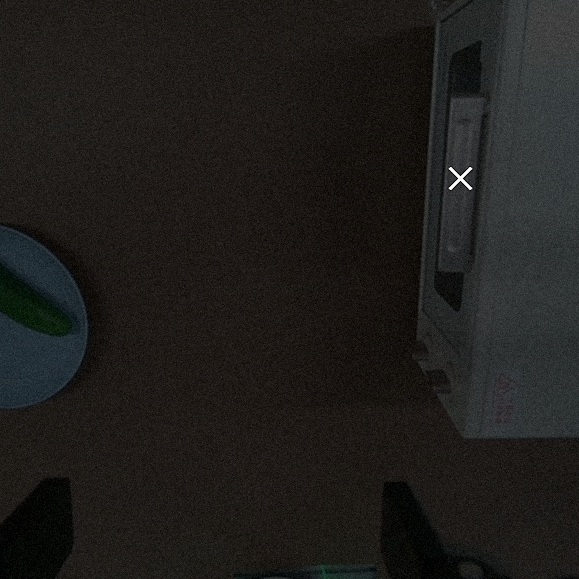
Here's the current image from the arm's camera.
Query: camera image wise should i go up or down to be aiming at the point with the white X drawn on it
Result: up
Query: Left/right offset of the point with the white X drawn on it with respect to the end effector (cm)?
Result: 15.2 right
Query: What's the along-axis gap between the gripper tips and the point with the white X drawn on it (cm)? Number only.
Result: 25.6
